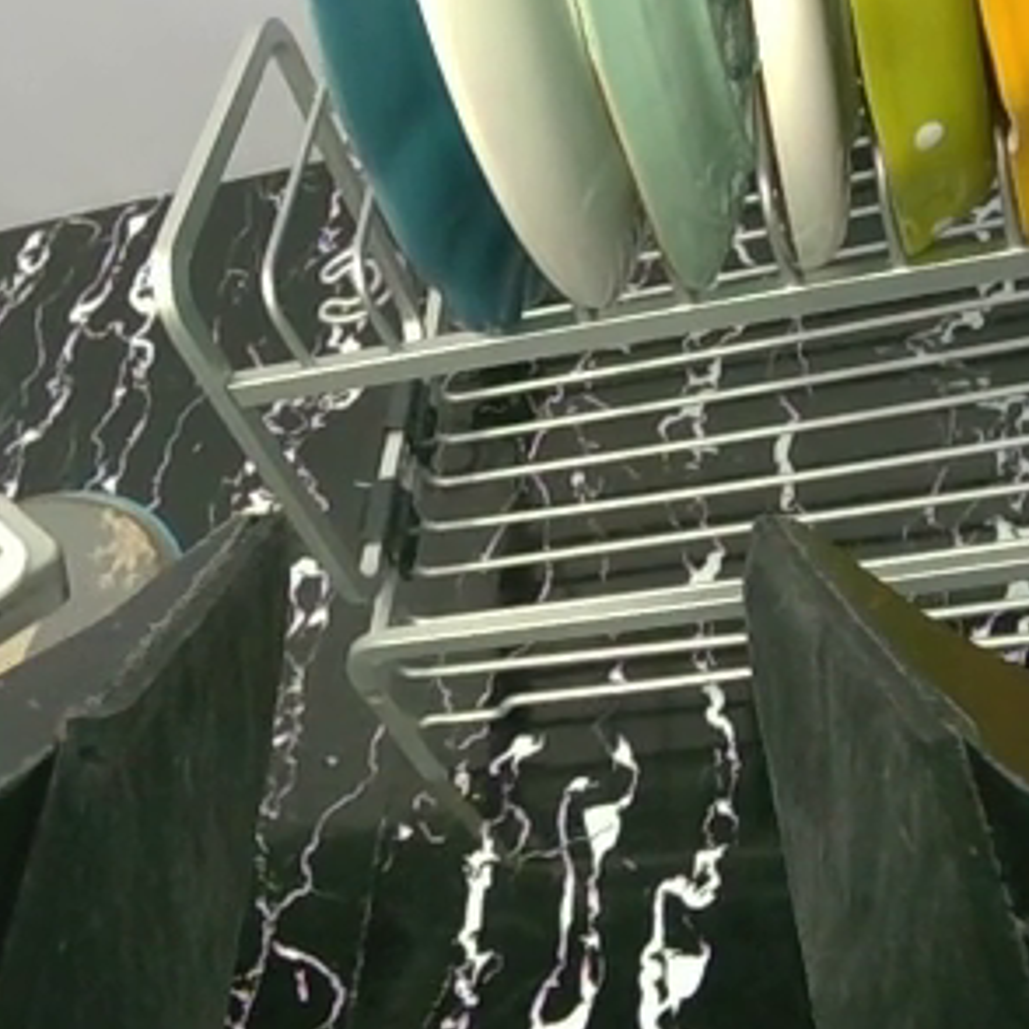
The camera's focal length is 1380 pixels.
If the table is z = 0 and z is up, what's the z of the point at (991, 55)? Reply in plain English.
Its height is 27.6 cm.
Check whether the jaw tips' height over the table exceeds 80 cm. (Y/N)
N.
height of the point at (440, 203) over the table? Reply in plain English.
Its height is 26.3 cm.
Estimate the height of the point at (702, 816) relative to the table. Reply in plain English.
It's 0.0 cm up.
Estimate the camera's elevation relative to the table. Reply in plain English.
The camera is at 46.4 cm.
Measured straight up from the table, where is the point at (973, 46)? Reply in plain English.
It's 27.9 cm up.
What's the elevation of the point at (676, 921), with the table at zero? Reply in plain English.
It's 0.0 cm up.
